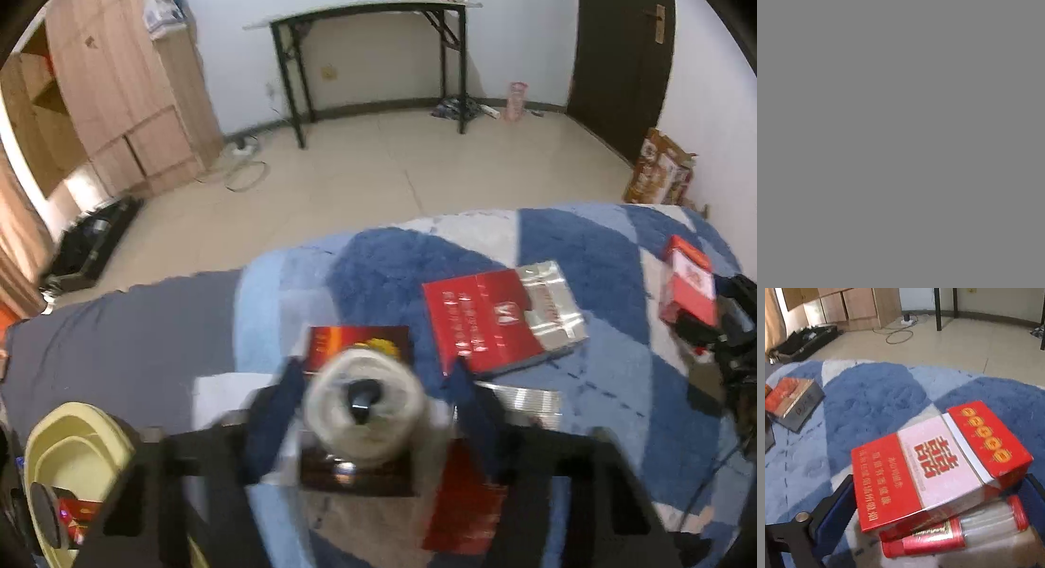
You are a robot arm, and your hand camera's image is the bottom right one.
Estimate the distance from the camera to the surface at (832, 347). Tell me briefly.
=> About 65.0 inches.
between the surface at (962, 433) and the surface at (828, 541) which is further from camera
Answer in a sentence.
=> The surface at (962, 433) is further away.
Which is the more faraway one, the surface at (842, 294) or the surface at (1006, 474)? Answer in a sentence.
=> The more distant is the surface at (842, 294).
Quick one: depth of the surface at (991, 542)? Tell me briefly.
=> 4.1 inches.
distance camera the surface at (960, 545)
Tell me briefly.
=> Somewhere near 4.0 inches.
Calculate the distance from the surface at (828, 541) to the surface at (991, 542). Tell me briefly.
=> Somewhere around 4.0 inches.
